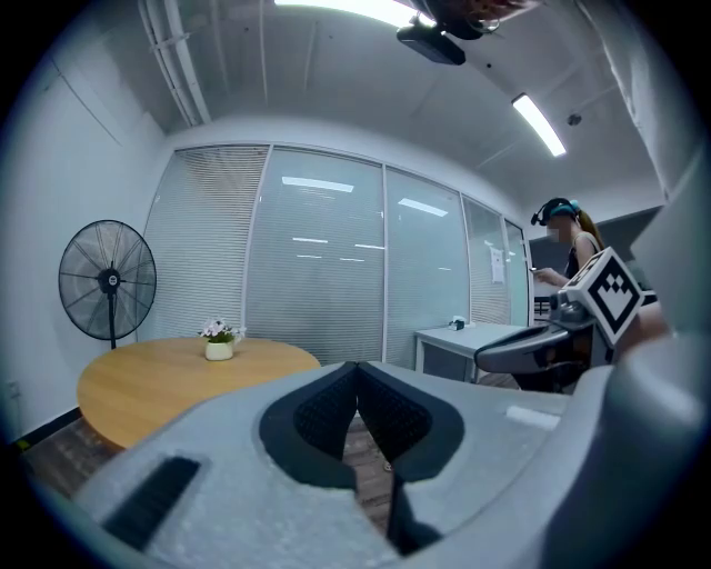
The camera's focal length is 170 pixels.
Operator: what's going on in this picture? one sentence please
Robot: it's a fisheye view from a gripper in an office-like room, with a round wooden table holding a potted plant, a black fan, glass partitions with blinds, and a person wearing a headset on the right.
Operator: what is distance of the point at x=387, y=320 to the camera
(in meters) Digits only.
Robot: 1.38
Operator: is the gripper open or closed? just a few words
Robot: closed, tips touching
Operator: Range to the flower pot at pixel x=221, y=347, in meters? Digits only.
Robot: 0.59
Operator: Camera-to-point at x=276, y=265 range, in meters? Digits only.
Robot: 1.17
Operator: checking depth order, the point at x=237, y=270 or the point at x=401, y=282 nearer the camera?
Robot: point at x=237, y=270
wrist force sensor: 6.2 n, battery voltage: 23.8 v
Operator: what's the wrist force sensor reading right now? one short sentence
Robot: the wrist force sensor reads 6.2 n.
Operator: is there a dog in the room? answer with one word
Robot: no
